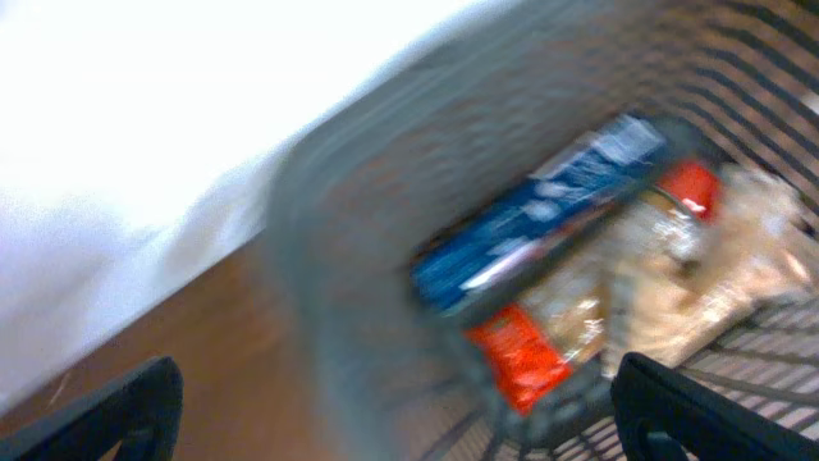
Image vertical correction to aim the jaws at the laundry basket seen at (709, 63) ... Up.
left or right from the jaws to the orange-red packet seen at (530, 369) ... Right.
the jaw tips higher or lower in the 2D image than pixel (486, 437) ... Higher.
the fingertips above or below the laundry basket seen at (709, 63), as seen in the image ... Below.
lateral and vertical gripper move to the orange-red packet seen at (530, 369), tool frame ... Right by 116 mm / down by 225 mm.
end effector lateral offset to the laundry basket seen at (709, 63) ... Right by 279 mm.
